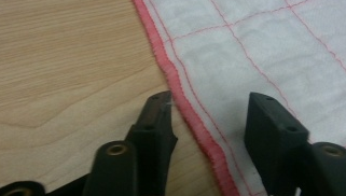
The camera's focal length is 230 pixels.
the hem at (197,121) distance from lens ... 0.113 m
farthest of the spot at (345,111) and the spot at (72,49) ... The spot at (72,49)
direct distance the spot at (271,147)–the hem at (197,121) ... 0.047 m
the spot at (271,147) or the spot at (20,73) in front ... The spot at (271,147)
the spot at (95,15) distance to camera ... 0.152 m
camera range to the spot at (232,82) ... 0.124 m
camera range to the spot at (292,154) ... 0.064 m
